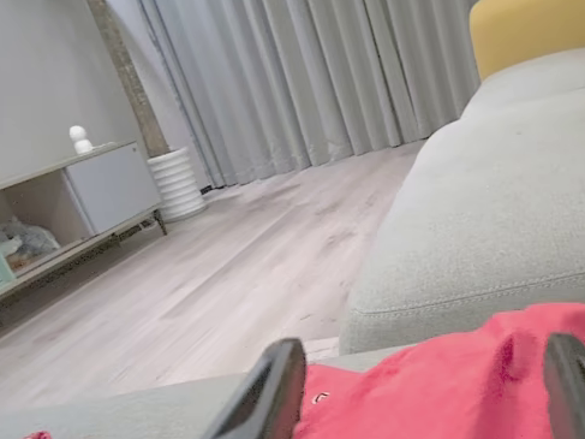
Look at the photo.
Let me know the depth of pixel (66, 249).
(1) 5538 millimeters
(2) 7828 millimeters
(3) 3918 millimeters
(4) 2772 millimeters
(4) 2772 millimeters
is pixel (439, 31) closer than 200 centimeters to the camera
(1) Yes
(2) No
(2) No
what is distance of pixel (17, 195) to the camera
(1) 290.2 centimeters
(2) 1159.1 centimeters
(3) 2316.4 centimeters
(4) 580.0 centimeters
(1) 290.2 centimeters
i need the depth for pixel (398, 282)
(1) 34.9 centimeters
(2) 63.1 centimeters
(2) 63.1 centimeters
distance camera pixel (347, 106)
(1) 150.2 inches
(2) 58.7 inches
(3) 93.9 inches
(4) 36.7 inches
(1) 150.2 inches
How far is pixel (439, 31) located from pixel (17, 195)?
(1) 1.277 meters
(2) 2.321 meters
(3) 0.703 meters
(2) 2.321 meters
